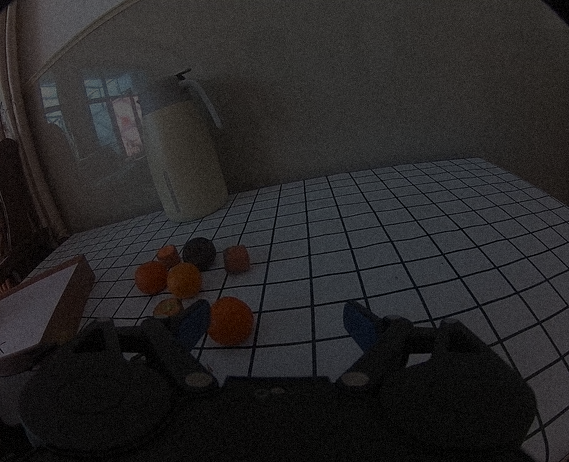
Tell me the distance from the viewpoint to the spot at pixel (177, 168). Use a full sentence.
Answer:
Relative to the camera, the spot at pixel (177, 168) sits at a depth of 41.9 cm.
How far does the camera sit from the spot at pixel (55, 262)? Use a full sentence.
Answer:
The z-distance from the camera to the spot at pixel (55, 262) is 48.0 cm.
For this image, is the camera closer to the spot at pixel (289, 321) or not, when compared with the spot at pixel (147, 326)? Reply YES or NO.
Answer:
NO.
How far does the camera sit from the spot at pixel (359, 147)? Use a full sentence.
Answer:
The spot at pixel (359, 147) is at a depth of 51.2 cm.
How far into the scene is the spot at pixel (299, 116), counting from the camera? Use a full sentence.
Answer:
In this image, the depth of the spot at pixel (299, 116) is roughly 49.3 cm.
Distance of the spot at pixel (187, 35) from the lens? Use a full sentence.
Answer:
Measured from the camera, the spot at pixel (187, 35) is 41.3 cm away.
